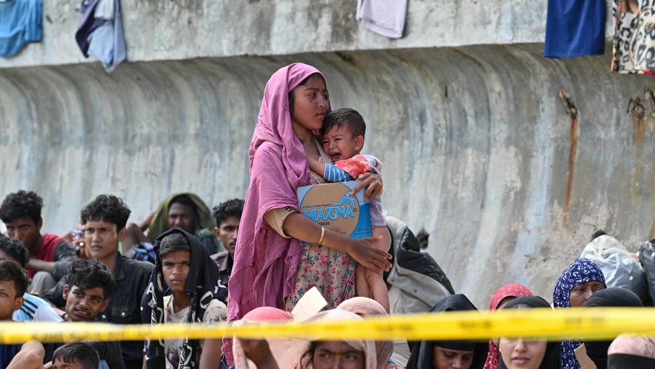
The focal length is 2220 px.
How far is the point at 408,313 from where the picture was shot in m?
14.0

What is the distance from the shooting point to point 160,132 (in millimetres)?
27891

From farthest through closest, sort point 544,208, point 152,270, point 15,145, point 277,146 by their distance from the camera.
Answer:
1. point 15,145
2. point 544,208
3. point 152,270
4. point 277,146

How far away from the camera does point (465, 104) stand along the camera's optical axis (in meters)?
21.3

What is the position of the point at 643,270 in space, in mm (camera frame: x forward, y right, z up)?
(15203, 2164, -586)

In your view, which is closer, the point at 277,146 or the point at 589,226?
the point at 277,146

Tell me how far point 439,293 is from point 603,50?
3.83 metres

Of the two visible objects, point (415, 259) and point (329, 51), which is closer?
point (415, 259)

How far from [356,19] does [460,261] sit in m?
2.57

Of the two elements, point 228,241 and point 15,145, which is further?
point 15,145

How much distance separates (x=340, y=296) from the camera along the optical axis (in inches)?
391

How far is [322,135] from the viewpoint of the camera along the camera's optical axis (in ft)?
34.3

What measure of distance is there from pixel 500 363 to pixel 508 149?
10.6 meters

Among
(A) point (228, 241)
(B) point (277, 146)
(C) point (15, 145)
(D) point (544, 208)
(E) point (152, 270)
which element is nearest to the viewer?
(B) point (277, 146)

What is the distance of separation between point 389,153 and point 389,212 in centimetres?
70

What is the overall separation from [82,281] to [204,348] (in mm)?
1536

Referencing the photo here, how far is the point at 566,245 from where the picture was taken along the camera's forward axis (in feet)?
62.3

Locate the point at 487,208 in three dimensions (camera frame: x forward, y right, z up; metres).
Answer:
(20.56, 1.48, -0.22)

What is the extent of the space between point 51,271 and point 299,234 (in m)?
6.65

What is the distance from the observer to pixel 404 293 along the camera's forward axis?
14250mm

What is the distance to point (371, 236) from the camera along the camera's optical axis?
33.1ft

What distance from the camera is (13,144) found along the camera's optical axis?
31.0 m

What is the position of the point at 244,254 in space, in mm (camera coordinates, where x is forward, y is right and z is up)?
(10000, -375, -314)
